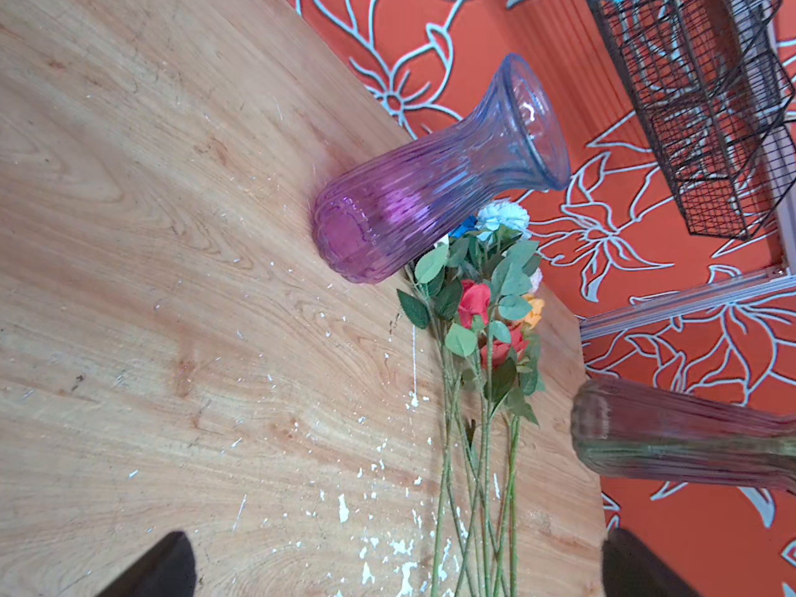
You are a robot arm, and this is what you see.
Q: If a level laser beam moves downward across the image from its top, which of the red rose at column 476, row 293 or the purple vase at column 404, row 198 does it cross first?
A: the purple vase
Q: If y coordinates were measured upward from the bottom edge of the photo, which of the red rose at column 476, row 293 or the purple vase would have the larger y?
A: the purple vase
